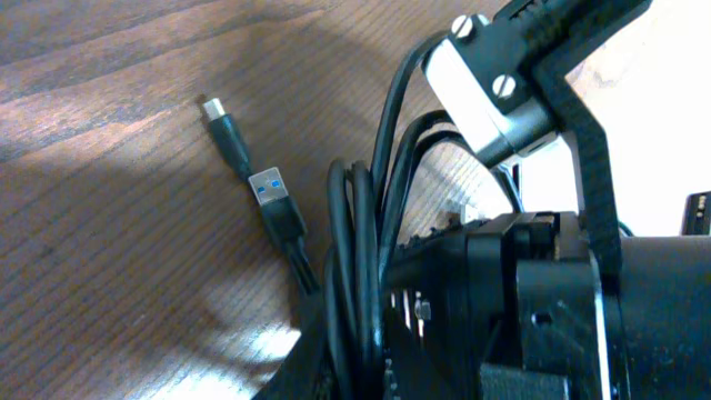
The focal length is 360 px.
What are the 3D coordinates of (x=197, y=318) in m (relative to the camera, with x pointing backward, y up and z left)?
(-0.135, -0.044, 0.060)

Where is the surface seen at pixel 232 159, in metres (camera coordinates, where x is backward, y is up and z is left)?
(-0.153, 0.017, 0.053)

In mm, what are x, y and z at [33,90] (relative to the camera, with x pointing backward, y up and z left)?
(-123, 38, 112)

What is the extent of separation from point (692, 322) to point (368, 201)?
0.078 meters

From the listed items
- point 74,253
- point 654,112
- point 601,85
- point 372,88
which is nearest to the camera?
point 74,253

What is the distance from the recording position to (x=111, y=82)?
13.6 cm

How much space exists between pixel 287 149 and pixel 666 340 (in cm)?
14.6

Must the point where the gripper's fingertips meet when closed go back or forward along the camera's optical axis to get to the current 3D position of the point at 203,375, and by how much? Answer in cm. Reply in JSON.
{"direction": "forward", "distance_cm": 3.7}

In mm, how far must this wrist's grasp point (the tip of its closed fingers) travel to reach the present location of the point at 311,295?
62

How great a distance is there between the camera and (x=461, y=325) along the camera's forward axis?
0.101 metres

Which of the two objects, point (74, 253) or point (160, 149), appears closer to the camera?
point (74, 253)

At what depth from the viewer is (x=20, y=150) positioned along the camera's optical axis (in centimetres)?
11.8

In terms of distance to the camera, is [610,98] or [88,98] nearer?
[88,98]

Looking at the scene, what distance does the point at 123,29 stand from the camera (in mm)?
142

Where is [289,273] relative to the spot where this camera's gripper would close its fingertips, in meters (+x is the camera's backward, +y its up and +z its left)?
(-0.061, 0.002, 0.029)

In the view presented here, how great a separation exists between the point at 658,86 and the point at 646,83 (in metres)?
0.037

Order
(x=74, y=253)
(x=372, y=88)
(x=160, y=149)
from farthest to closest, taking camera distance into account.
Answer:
(x=372, y=88) > (x=160, y=149) > (x=74, y=253)

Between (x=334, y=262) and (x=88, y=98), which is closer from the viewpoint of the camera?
(x=334, y=262)

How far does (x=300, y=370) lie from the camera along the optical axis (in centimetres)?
6.3

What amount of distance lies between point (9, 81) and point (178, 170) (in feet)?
0.191

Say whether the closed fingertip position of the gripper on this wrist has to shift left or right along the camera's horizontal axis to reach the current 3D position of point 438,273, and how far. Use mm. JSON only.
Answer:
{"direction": "right", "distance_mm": 25}

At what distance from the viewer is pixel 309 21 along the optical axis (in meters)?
0.191

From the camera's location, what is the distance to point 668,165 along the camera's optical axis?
417 millimetres

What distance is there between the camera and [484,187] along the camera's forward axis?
23.6 centimetres

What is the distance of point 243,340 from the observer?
0.464ft

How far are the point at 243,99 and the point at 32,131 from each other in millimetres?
75
